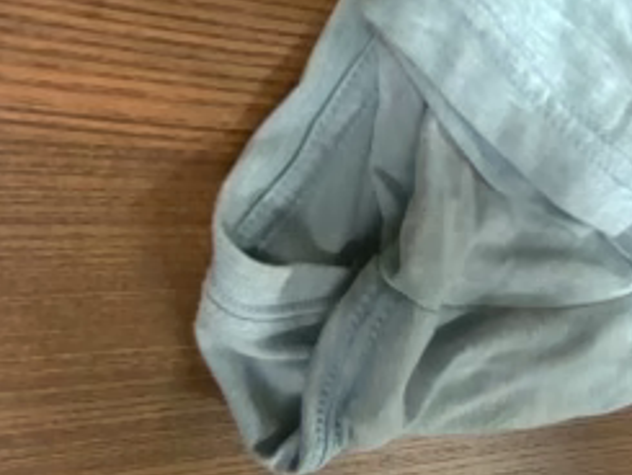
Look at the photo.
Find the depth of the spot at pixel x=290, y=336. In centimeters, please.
21.4 centimeters.

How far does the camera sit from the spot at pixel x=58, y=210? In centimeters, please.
I'd say 18.7 centimeters.

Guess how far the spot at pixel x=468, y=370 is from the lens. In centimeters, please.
The depth is 22.8 centimeters.

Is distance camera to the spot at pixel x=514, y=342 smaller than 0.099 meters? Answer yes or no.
No

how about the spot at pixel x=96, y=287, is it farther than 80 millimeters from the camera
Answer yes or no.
Yes

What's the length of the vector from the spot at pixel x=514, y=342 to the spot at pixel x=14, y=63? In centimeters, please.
Around 14.5 centimeters, point to point.

